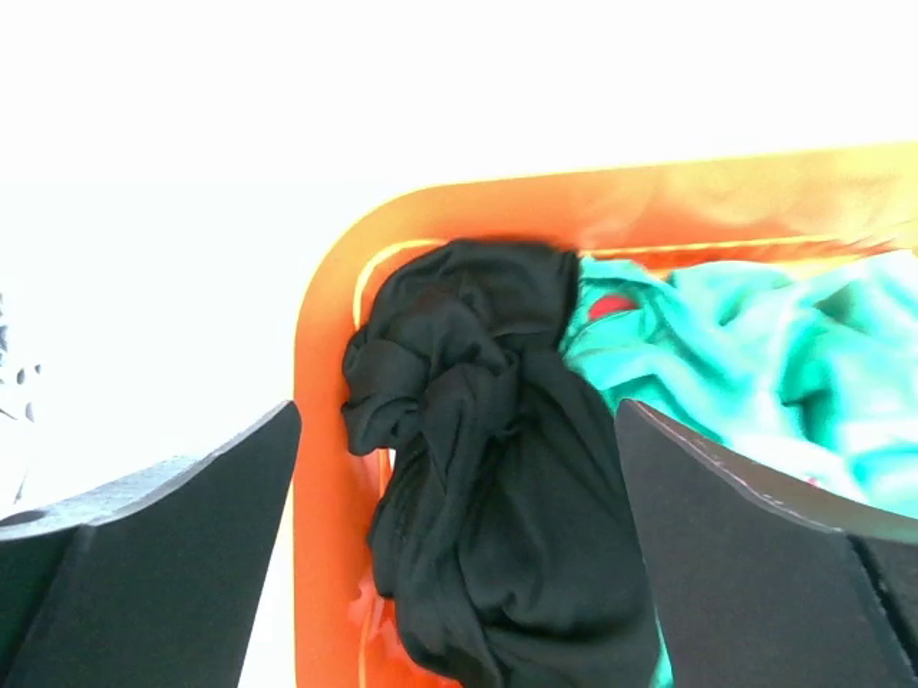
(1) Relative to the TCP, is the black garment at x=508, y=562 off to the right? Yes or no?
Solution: yes
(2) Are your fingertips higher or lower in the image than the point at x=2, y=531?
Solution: higher
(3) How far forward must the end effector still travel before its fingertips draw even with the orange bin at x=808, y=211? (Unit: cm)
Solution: 14.5 cm
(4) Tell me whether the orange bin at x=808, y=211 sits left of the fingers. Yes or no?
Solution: no
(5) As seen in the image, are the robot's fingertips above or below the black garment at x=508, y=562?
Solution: above
